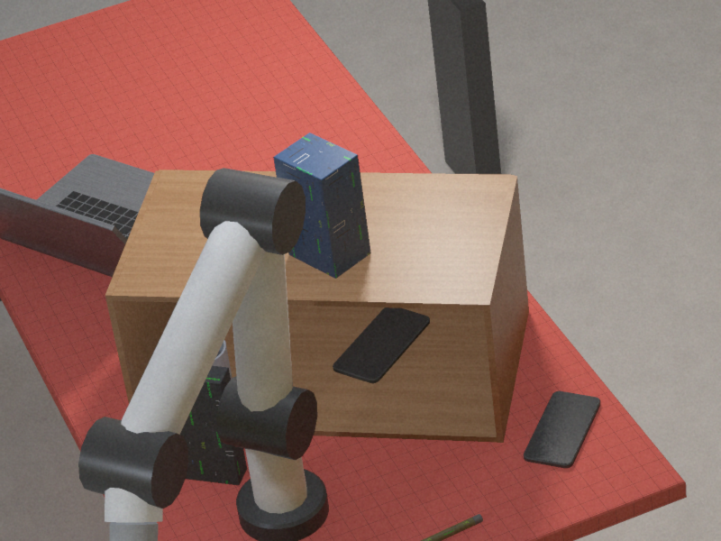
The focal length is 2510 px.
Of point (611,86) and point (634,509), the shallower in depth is point (634,509).
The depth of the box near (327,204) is 11 ft.
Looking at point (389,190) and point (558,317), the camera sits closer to point (389,190).
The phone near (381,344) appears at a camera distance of 12 ft.
